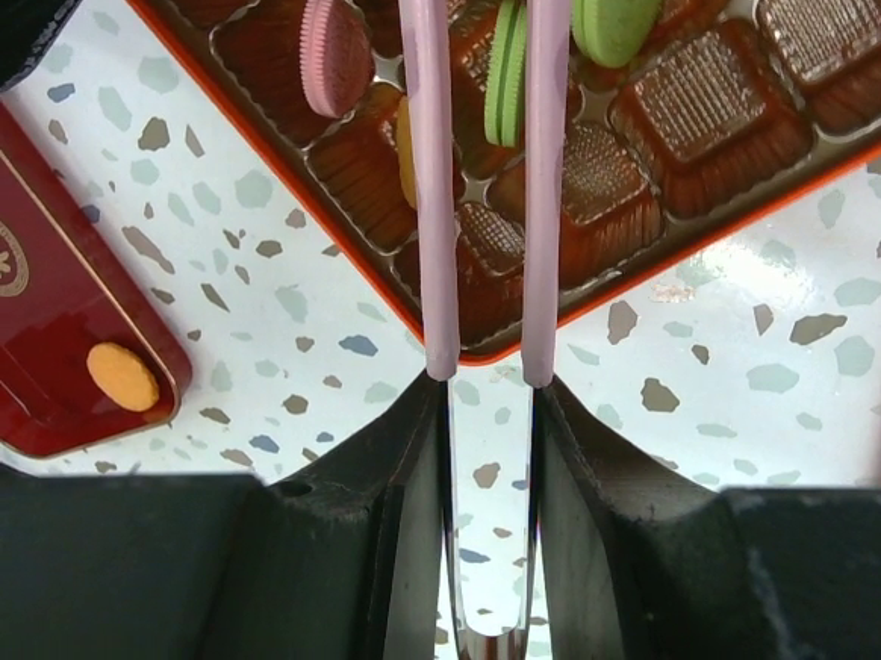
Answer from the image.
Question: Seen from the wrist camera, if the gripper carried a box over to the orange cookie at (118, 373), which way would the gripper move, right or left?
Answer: left

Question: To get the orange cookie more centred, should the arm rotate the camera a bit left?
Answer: yes

